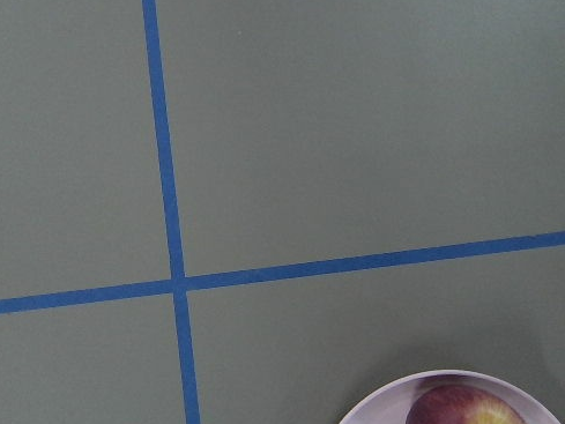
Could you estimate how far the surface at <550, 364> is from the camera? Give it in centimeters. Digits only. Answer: 41.5
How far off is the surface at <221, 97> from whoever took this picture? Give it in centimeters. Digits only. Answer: 40.8
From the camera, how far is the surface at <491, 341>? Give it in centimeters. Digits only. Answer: 41.3
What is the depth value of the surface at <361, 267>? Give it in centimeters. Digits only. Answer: 40.8
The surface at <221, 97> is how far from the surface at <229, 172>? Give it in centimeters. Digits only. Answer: 5.9
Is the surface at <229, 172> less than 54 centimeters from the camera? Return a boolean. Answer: true
